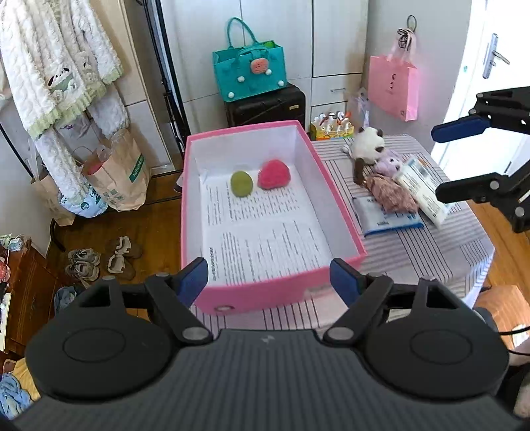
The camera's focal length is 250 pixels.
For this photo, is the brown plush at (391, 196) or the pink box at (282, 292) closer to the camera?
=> the pink box
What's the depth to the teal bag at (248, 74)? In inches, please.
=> 35.9 inches
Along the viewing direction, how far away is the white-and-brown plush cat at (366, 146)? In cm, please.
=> 47.4 centimetres
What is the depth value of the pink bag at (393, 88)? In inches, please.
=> 37.6 inches
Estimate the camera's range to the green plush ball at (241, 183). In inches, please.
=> 17.5 inches
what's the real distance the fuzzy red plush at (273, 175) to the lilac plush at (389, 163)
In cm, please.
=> 23.8 centimetres
